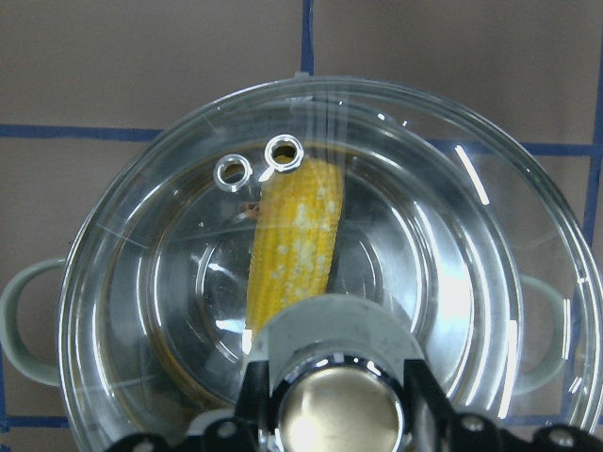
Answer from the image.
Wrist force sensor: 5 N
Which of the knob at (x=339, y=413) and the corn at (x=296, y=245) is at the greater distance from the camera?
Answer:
the corn
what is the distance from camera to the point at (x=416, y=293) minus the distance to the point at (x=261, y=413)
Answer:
About 0.148 m.
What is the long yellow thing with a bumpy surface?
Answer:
It looks like a piece of corn on the cob.
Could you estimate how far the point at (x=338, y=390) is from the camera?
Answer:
About 0.137 m.
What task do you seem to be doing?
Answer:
Handling a pot's lid
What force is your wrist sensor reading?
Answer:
5 N
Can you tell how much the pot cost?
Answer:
No, I can't tell the pot's price from the photo.
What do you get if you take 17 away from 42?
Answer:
Taking 17 away from 42 leaves 25.
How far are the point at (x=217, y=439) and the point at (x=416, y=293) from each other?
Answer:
0.195 m or so.
